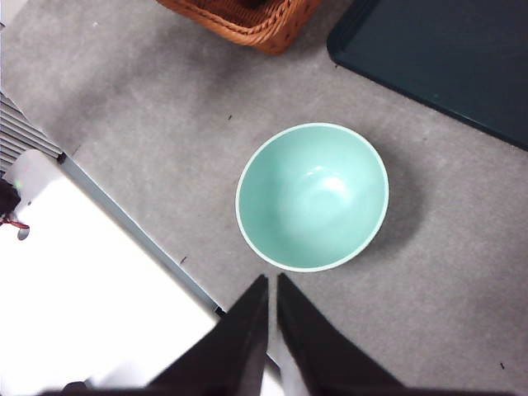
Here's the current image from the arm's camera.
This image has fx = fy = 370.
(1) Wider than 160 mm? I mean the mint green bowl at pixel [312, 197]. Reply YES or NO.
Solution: NO.
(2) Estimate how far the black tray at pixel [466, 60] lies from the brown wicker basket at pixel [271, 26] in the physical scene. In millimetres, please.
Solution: 176 mm.
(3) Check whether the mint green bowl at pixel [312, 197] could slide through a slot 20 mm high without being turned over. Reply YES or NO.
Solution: NO.
